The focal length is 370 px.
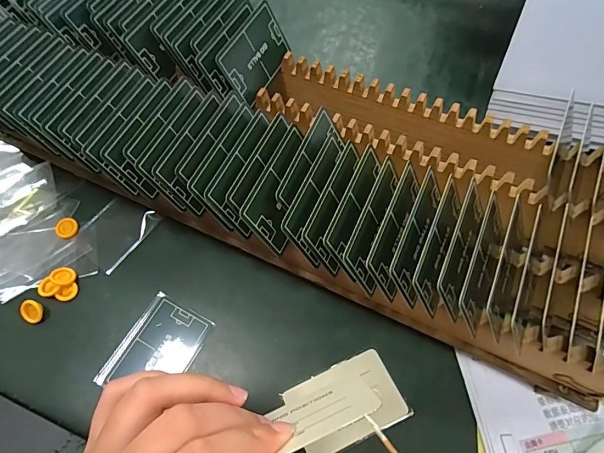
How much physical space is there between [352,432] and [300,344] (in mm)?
76

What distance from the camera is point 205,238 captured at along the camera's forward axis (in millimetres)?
338

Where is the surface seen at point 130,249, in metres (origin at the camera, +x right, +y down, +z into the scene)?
(-0.164, 0.022, 0.338)

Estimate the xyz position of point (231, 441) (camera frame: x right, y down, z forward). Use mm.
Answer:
(-28, 84, 137)

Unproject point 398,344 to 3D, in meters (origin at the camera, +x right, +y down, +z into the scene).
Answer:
(0.078, 0.099, 0.308)

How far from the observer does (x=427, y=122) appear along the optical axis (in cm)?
33.6

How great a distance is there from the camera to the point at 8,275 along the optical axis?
31.5 cm

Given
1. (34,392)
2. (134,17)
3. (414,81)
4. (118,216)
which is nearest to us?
(34,392)

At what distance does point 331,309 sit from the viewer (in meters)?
0.319

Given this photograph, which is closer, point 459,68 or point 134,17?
point 134,17

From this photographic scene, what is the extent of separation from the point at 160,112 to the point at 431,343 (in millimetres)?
281

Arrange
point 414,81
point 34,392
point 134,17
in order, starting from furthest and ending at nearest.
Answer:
point 414,81 → point 134,17 → point 34,392

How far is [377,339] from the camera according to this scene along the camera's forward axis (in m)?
0.308

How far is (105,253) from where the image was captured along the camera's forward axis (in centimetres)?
33.4

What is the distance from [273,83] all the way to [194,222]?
156 millimetres

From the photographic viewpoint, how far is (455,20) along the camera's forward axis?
1.617 ft

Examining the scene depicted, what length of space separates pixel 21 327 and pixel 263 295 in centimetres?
21.2

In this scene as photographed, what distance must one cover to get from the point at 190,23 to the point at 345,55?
0.638 feet

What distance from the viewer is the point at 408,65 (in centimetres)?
45.1

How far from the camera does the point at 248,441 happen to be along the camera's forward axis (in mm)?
141

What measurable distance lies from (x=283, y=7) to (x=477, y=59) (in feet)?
0.808

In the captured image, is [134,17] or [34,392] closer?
[34,392]

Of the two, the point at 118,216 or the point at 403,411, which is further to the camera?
the point at 118,216
